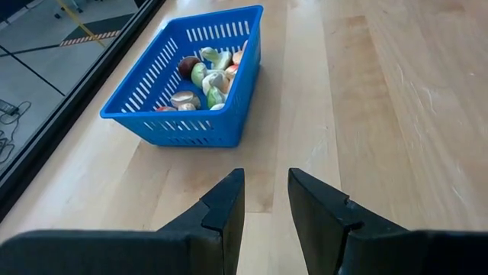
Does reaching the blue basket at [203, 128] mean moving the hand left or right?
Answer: The blue basket? left.
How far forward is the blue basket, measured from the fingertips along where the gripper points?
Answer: 85 millimetres more.
